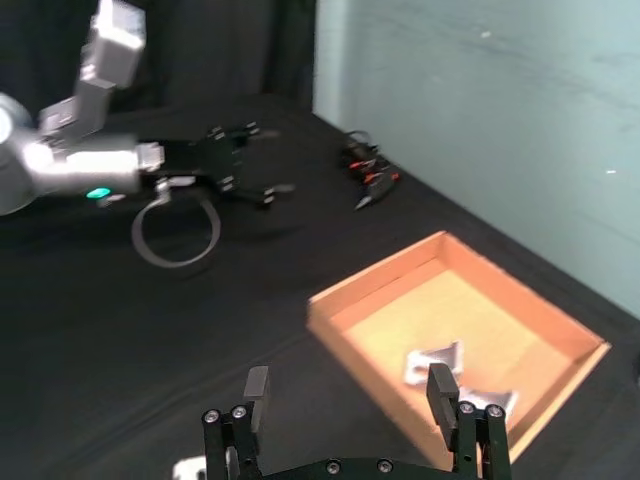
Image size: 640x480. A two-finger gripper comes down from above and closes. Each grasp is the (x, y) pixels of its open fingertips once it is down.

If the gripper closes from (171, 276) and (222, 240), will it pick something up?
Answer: Yes

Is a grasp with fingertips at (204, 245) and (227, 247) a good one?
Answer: Yes

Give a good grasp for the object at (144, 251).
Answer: [[168, 290], [178, 260]]

